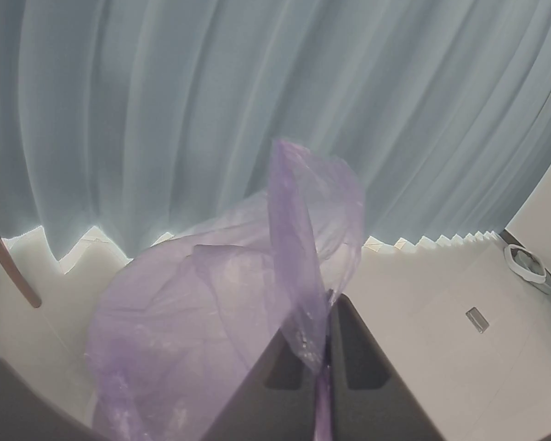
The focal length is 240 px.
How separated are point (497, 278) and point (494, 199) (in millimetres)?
497

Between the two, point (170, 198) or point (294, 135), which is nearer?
point (294, 135)

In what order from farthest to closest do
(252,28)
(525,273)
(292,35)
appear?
(525,273)
(292,35)
(252,28)

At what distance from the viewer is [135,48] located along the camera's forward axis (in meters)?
0.290

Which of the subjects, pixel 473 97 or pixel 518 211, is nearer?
pixel 473 97

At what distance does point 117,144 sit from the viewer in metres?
0.404

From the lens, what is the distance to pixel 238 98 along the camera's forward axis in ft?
1.301

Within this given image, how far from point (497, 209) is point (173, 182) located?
1827 mm

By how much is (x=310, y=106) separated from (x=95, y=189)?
538 mm

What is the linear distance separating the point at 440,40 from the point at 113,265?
0.994 meters

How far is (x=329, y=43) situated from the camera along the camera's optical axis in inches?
14.92

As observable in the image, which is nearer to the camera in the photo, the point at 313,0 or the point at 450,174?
the point at 313,0

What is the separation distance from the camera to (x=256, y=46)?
337mm

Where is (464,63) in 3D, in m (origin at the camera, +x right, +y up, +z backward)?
(0.543, 0.441, -0.455)

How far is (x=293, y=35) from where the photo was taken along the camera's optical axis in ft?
1.241

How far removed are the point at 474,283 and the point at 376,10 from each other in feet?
4.351

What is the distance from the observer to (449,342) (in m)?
0.694

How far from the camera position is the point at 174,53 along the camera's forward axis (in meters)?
0.348

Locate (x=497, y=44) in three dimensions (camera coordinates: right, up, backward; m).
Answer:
(0.673, 0.516, -0.398)

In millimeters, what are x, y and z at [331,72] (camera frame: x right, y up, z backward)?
(105, 292, -405)

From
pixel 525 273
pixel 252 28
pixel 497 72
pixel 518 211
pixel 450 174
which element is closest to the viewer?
pixel 252 28

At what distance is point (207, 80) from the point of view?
1.339 ft

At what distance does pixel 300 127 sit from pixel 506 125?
948 mm
